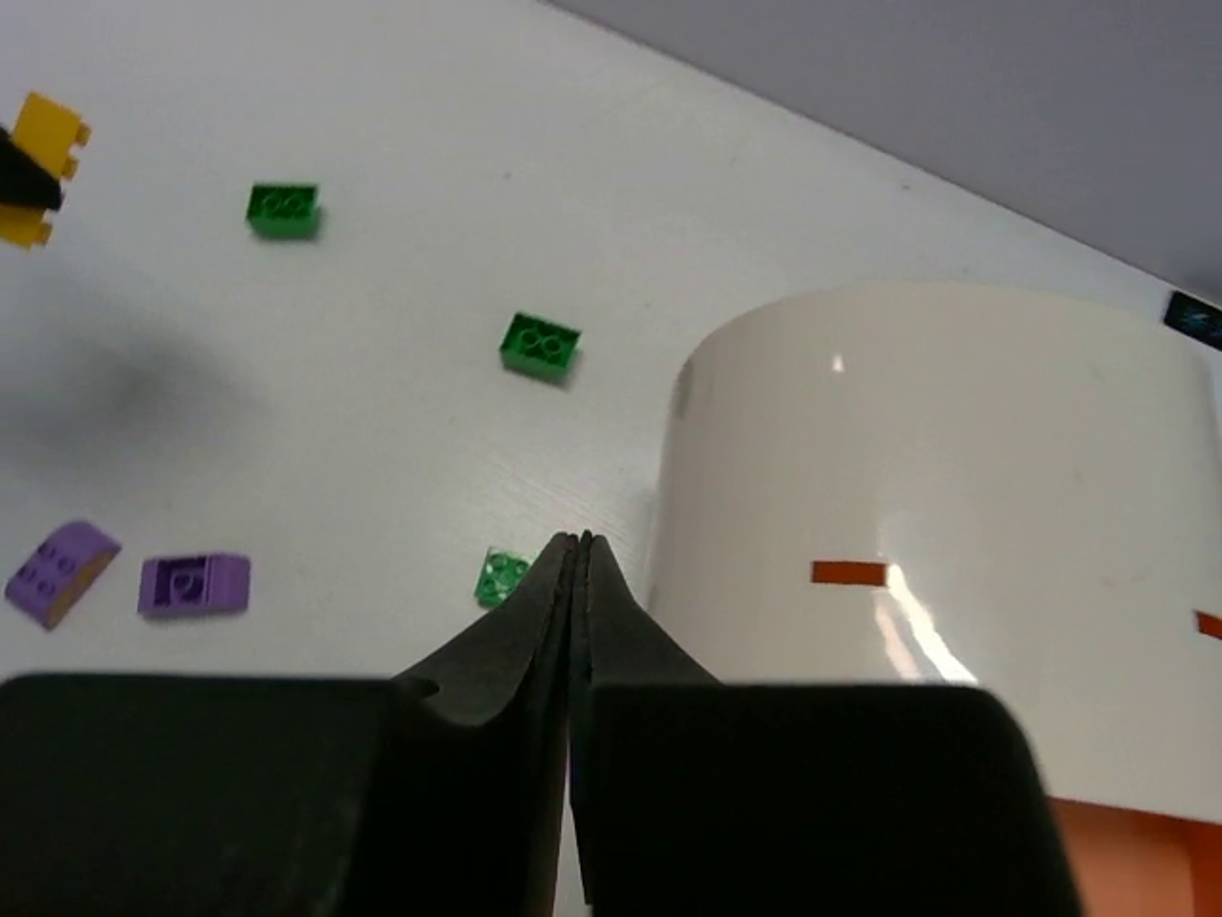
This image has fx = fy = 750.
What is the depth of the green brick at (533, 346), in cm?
50.7
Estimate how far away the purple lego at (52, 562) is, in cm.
44.0
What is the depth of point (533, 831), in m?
0.063
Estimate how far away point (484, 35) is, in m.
0.612
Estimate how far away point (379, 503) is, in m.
0.483
